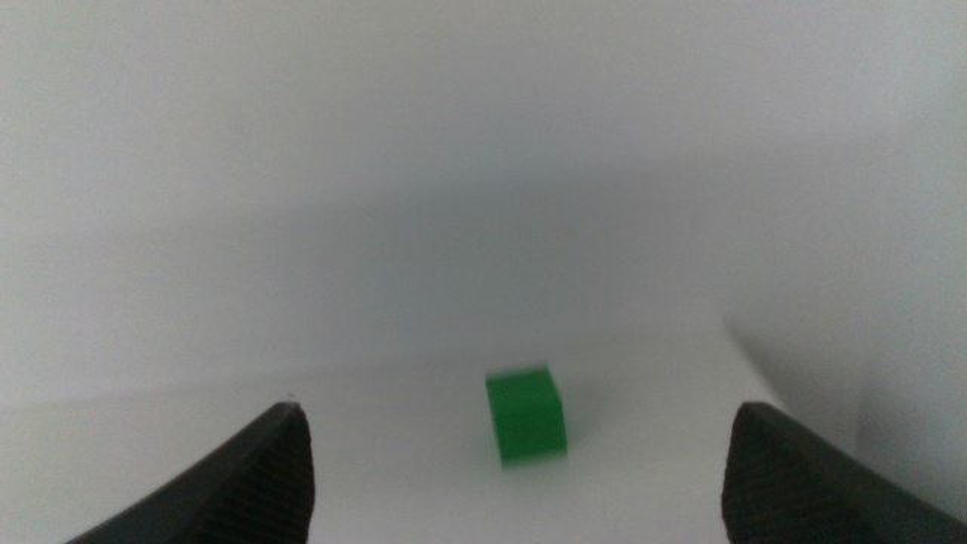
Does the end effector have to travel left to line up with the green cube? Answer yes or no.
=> no
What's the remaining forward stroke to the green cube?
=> About 12.2 inches along the axis.
